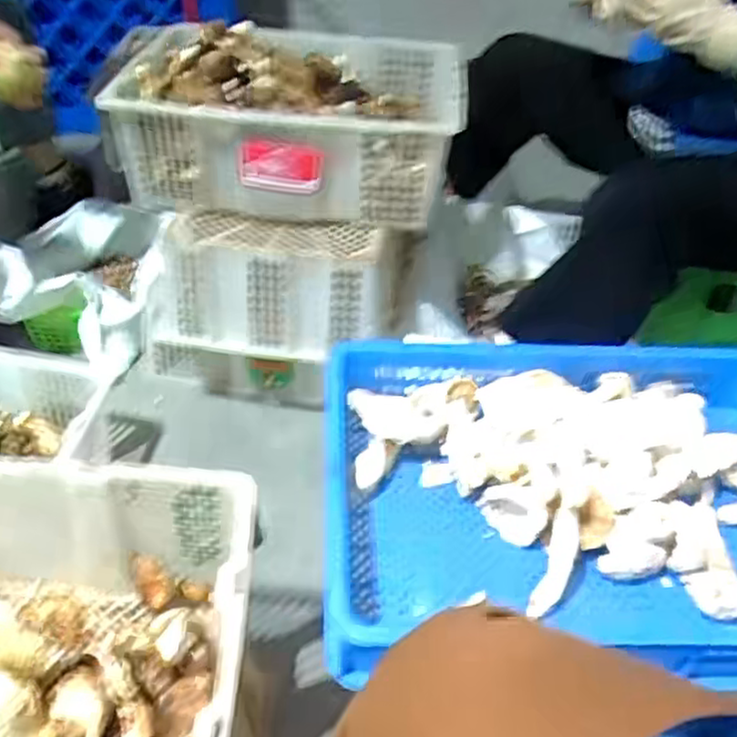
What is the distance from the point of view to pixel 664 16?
905 millimetres

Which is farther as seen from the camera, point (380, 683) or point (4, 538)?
point (4, 538)

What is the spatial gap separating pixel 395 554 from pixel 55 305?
732 mm

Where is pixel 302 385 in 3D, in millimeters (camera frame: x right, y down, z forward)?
(-109, 28, 1182)

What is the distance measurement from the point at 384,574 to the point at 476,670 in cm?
40.8

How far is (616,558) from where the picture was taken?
0.789 metres

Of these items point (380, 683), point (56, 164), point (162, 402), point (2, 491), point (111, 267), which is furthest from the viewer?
point (56, 164)

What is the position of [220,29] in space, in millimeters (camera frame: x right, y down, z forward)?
(-210, -480, 989)

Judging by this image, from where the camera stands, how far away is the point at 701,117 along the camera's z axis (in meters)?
1.058

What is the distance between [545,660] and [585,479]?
449mm

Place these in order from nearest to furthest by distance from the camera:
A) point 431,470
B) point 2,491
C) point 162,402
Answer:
point 2,491 → point 431,470 → point 162,402

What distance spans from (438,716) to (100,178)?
4.981 feet

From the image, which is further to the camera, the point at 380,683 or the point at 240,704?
the point at 240,704

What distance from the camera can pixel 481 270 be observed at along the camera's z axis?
1409 millimetres

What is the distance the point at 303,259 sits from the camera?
0.958 metres

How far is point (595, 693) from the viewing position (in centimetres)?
37.9

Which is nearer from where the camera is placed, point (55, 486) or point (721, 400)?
point (55, 486)

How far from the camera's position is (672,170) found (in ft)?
3.008

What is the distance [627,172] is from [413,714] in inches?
28.82

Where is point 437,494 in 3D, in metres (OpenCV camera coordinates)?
(0.084, 0.152, 0.875)

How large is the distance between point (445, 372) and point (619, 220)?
299mm

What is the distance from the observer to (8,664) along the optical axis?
0.548m

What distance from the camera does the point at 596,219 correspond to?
0.927m
